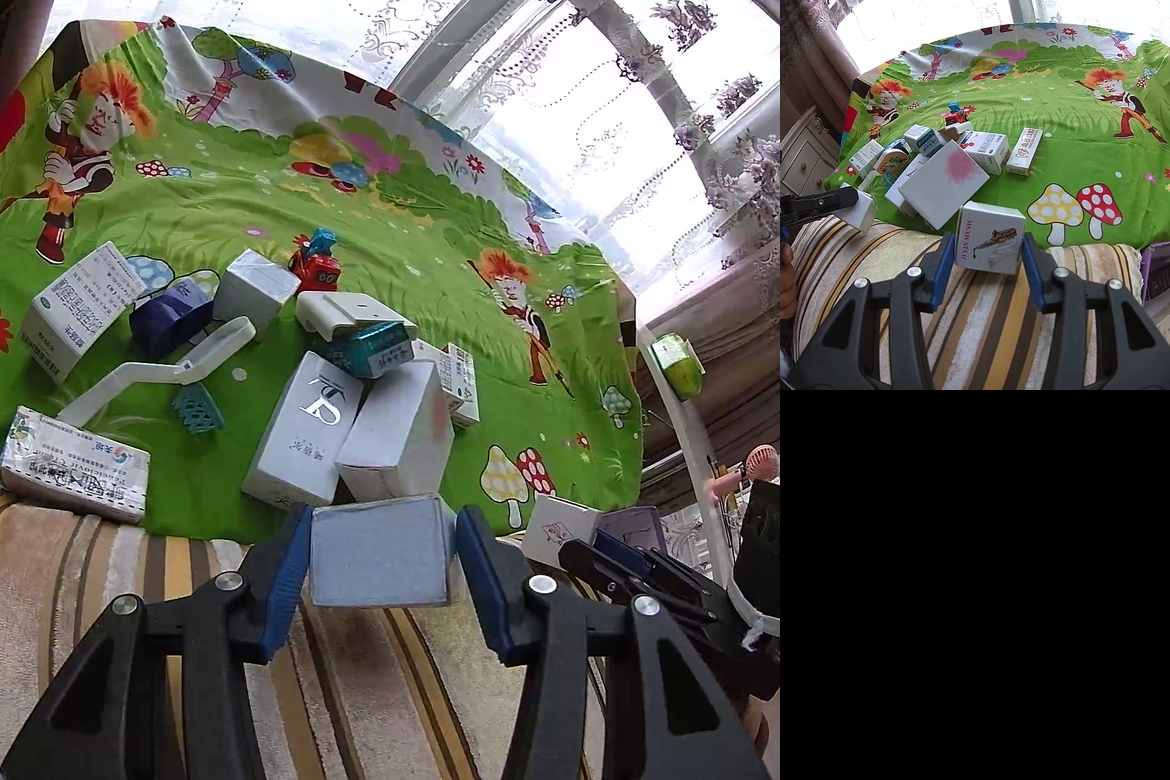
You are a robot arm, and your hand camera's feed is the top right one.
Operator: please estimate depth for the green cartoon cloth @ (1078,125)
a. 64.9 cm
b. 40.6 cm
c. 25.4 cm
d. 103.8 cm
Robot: c
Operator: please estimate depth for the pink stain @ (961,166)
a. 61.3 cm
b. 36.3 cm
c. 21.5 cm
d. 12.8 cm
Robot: c
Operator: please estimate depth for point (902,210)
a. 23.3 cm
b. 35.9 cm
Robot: a
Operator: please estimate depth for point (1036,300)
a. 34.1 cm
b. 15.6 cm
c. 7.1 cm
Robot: c
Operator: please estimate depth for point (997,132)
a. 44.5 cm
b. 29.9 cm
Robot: b
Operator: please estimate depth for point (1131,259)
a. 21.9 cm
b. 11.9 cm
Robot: b
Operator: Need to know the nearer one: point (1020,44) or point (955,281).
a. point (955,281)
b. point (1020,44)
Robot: a
